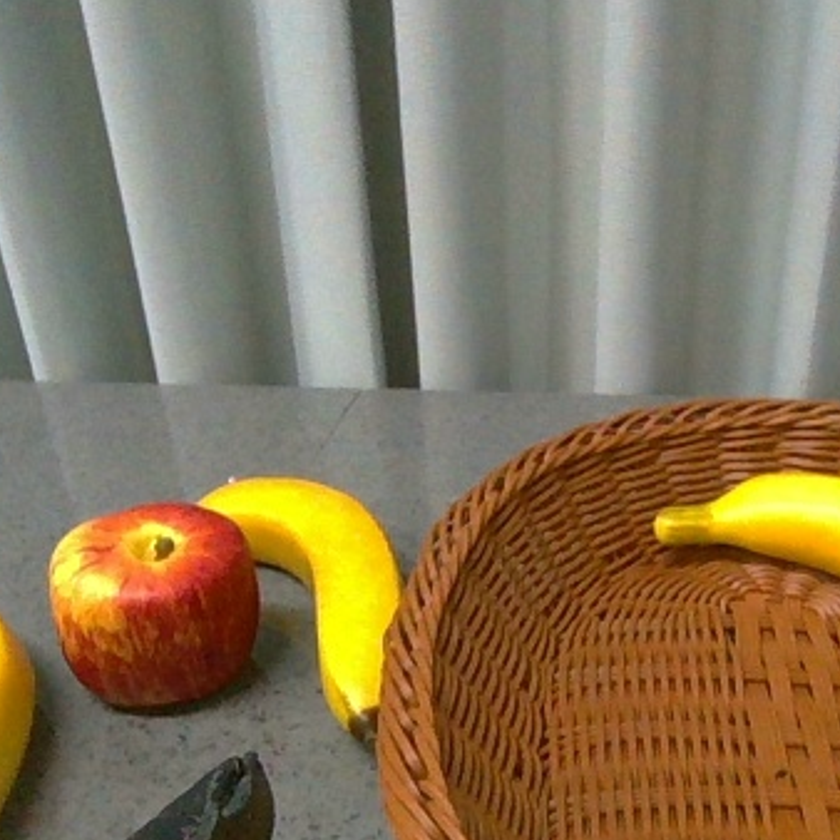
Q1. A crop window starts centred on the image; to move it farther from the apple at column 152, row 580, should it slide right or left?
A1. right

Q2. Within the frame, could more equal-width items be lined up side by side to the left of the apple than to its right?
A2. no

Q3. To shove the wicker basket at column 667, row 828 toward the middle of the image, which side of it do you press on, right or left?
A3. right

